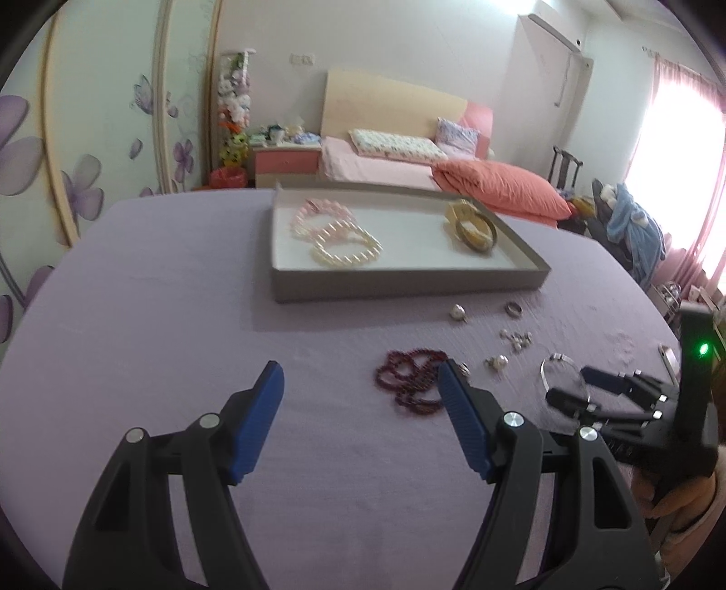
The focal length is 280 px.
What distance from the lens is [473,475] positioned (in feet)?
0.474

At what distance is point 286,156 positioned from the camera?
5.451ft

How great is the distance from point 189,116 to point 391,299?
6.038 feet

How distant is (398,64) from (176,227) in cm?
219.3

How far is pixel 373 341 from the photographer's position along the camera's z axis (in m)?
0.217

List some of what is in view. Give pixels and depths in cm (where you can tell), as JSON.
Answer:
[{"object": "dark red bead strand", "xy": [410, 379]}, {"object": "grey tray", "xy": [408, 288], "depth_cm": 25.1}, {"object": "gold bangle", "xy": [474, 226]}, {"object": "orange pillow", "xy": [499, 186], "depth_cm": 113.2}]

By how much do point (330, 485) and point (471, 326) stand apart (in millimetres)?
184

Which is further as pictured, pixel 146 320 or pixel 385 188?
pixel 385 188

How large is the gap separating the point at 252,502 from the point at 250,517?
1.0 cm

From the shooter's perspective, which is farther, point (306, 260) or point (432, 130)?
point (432, 130)

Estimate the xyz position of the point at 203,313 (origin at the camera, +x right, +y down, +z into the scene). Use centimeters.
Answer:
(-13.3, 1.4, 20.7)

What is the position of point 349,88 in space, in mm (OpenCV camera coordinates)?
(-94, -1528, 1635)

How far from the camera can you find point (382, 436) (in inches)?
6.32

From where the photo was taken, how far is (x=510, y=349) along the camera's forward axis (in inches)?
9.14

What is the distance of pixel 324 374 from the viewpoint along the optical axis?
0.188m

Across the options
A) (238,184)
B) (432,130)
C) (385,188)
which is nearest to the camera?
(385,188)

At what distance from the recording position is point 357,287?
23.6 cm

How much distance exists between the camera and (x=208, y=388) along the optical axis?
161mm
